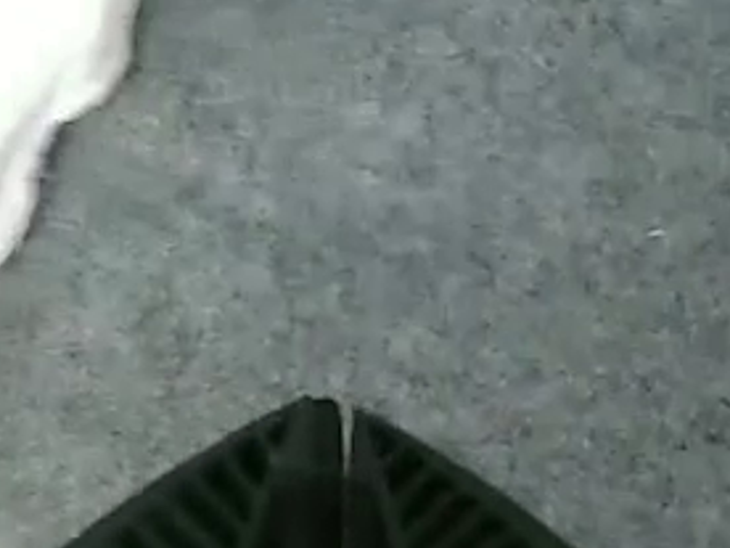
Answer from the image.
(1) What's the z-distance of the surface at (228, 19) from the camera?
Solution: 27.8 centimetres
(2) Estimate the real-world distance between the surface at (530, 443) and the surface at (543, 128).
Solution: 7.7 centimetres
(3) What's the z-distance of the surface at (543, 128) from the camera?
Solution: 28.5 centimetres
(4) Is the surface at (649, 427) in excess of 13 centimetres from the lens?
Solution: yes
